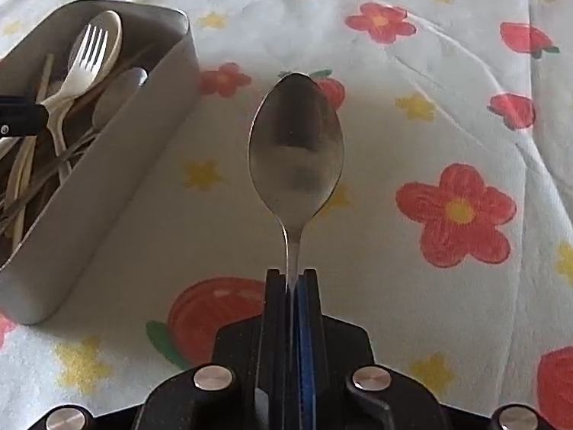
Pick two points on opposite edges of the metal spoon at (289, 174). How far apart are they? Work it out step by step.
Real size ≈ 2.7 cm
Endpoints: (250, 174), (340, 174)
Apparent size = 340 − 250 = 90 px
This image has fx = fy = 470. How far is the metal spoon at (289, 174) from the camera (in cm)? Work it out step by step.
Depth = focal length × real size / apparent size = 470 × 2.7 / 90 = 14.1 cm
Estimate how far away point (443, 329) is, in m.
0.208
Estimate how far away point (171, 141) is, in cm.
28.8
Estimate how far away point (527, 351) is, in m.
0.197
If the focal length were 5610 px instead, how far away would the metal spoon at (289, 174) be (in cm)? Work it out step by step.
Depth = focal length × real size / apparent size = 5610 × 2.7 / 90 = 168.3 cm
